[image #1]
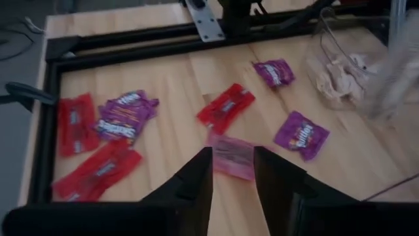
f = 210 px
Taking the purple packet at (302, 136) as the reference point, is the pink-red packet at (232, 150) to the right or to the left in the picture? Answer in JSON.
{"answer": "left"}
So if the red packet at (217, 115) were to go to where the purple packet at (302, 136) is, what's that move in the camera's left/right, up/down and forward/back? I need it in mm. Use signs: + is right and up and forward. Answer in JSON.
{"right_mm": 143, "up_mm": -36, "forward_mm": -8}
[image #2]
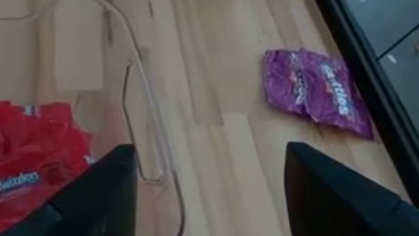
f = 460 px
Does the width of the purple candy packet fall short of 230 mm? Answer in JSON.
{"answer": true}
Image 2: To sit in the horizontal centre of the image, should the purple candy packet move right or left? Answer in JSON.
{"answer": "left"}
